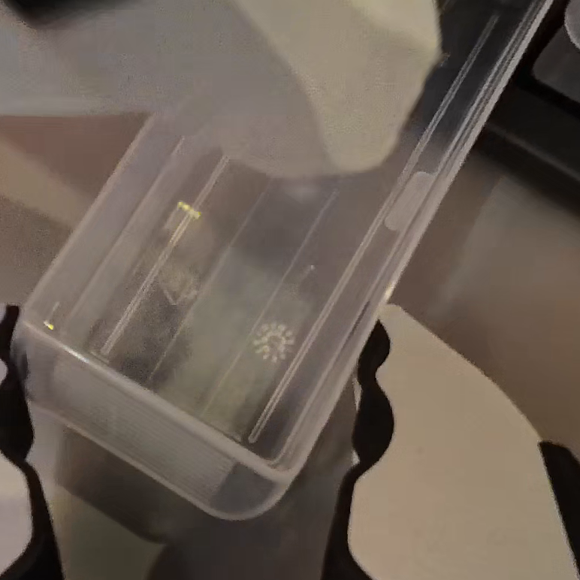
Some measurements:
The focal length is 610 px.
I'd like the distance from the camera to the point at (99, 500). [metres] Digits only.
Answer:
0.139
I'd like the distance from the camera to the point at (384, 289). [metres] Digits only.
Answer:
0.120
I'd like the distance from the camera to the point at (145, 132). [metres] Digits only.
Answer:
0.118
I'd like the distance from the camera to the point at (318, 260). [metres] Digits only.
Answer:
0.162
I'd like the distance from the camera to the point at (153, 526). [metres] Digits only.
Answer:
0.139
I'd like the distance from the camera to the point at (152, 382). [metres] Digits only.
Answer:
0.150
